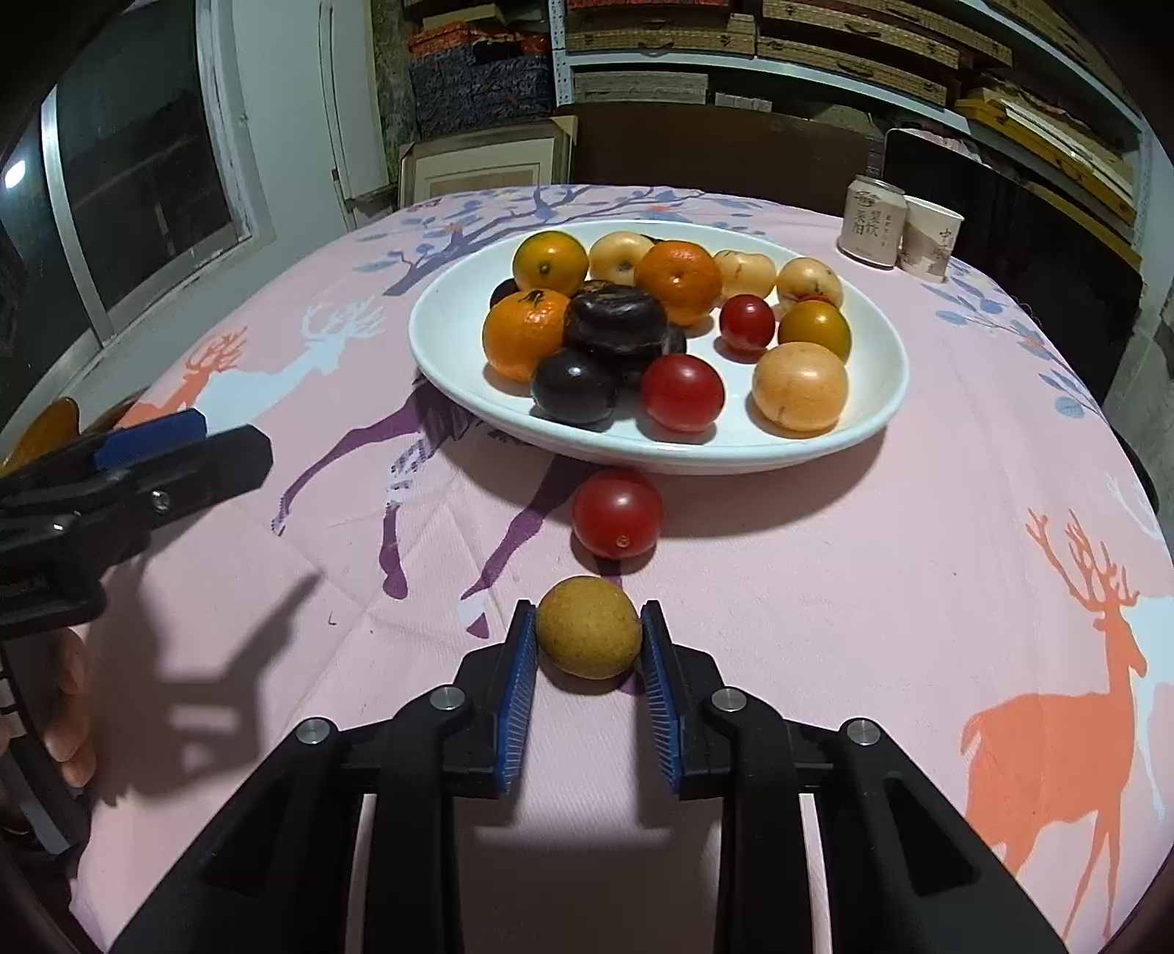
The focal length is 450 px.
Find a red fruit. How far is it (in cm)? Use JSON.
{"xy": [617, 514], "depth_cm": 13.4}
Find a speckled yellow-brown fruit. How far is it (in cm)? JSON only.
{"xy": [587, 638], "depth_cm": 11.0}
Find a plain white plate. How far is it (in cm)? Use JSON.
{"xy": [873, 412], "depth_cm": 14.7}
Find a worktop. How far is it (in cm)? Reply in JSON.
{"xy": [843, 588], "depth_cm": 13.6}
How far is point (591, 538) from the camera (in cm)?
13.7
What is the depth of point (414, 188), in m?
1.192
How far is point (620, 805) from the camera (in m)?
0.099
